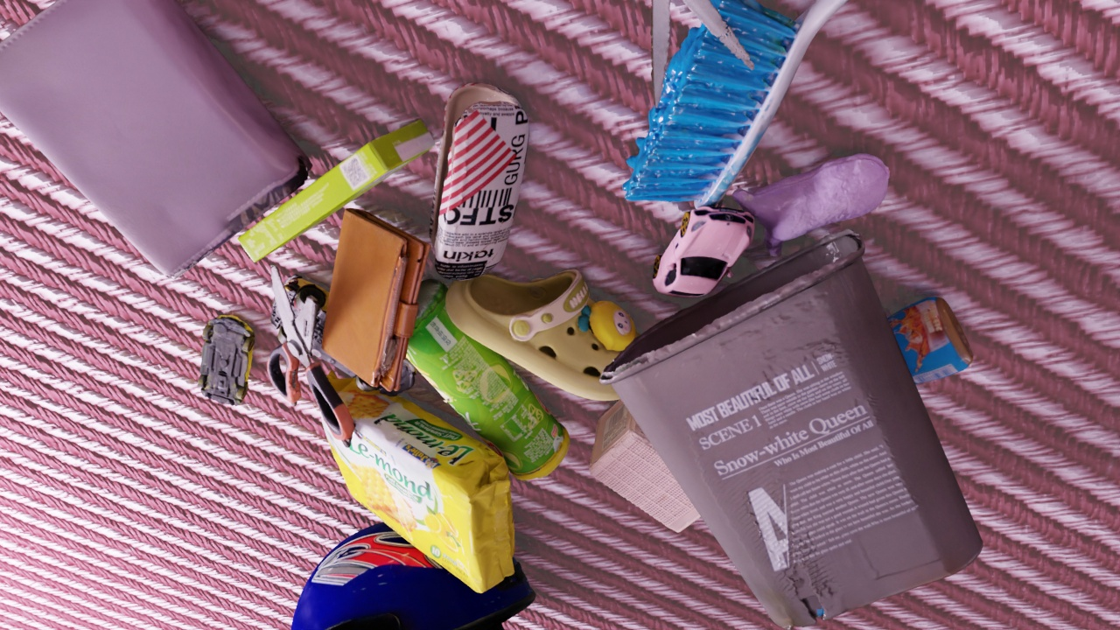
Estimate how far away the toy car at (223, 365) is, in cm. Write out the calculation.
Edge pixels: (232, 314), (220, 403)
Actual size ≈ 9.2 cm
Size in pixels = √((232 - 220)² + (403 - 314)²) = 90 px
Focal length ≈ 800 px
Distance from the camera = focal length · actual size / size in pixels = 800 · 9.2 / 90 = 81.8 cm
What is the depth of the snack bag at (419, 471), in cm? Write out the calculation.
Edge pixels: (324, 424), (512, 573)
Actual size ≈ 24.3 cm
Size in pixels = √((512 - 324)² + (573 - 424)²) = 240 px
Distance from the camera = focal length · actual size / size in pixels = 800 · 24.3 / 240 = 81.0 cm
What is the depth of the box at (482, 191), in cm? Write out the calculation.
Edge pixels: (492, 85), (462, 279)
Actual size ≈ 15.7 cm
Size in pixels = √((492 - 462)² + (279 - 85)²) = 196 px
Distance from the camera = focal length · actual size / size in pixels = 800 · 15.7 / 196 = 64.1 cm
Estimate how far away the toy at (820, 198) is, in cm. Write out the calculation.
Edge pixels: (758, 220), (884, 163)
Actual size ≈ 10.6 cm
Size in pixels = √((884 - 758)² + (220 - 163)²) = 138 px
Distance from the camera = focal length · actual size / size in pixels = 800 · 10.6 / 138 = 61.4 cm
